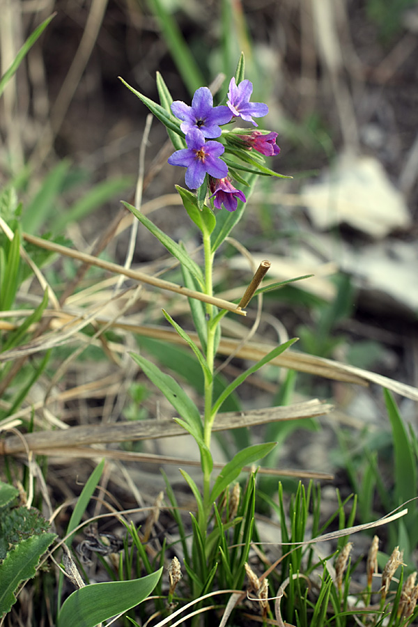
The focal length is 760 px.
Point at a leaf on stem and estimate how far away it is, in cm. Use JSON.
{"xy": [168, 244], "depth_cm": 28.2}
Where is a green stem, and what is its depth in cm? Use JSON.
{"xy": [210, 364], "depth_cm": 30.5}
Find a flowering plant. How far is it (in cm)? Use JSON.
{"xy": [214, 176], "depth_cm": 25.8}
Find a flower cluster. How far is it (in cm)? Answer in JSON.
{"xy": [210, 129], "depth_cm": 26.1}
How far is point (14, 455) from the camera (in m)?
0.367
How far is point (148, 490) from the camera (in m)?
0.395
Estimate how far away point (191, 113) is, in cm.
26.3
